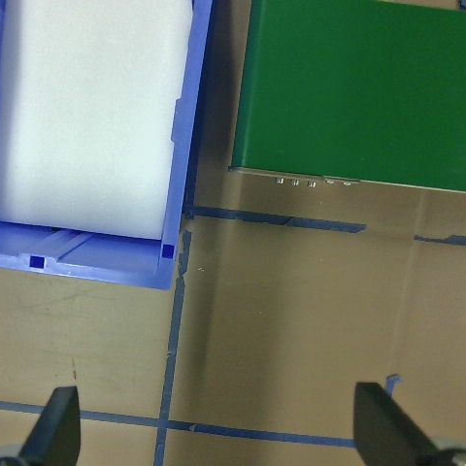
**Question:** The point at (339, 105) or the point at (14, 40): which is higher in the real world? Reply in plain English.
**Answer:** The one that's higher is the point at (339, 105).

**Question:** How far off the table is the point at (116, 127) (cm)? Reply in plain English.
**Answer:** The point at (116, 127) is 3cm above the table.

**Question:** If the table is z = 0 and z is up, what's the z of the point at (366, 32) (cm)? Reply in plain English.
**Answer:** The point at (366, 32) is 7cm above the table.

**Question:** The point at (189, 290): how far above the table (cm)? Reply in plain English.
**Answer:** The point at (189, 290) is 0cm above the table.

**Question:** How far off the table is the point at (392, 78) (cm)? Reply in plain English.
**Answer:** The point at (392, 78) is 7cm above the table.

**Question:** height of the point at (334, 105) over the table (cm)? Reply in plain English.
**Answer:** Measured up from the table, the point at (334, 105) is at 7cm.

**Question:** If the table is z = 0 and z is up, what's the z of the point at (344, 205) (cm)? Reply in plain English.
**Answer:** Measured up from the table, the point at (344, 205) is at 0cm.

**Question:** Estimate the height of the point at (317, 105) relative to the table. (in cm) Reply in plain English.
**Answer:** The point at (317, 105) is 7cm above the table.

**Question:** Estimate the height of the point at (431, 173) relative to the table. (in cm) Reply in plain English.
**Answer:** The point at (431, 173) is 7cm above the table.

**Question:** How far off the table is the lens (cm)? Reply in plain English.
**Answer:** The camera is 46cm above the table.

